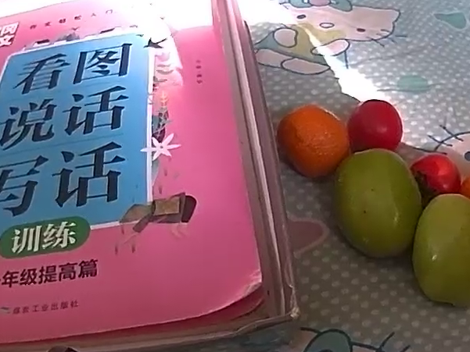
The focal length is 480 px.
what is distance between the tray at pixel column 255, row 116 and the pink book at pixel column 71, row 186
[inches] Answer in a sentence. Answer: The 3D distance between the tray at pixel column 255, row 116 and the pink book at pixel column 71, row 186 comes to 4.0 in.
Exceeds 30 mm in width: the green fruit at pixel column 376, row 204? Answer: yes
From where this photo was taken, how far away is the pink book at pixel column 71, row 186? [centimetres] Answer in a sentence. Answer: The z-distance from the camera to the pink book at pixel column 71, row 186 is 23.3 cm.
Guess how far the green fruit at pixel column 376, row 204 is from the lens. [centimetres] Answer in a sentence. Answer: The distance from the camera to the green fruit at pixel column 376, row 204 is 21.7 cm.
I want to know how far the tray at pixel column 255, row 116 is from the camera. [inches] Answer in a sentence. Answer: The tray at pixel column 255, row 116 sits 9.1 in from the camera.
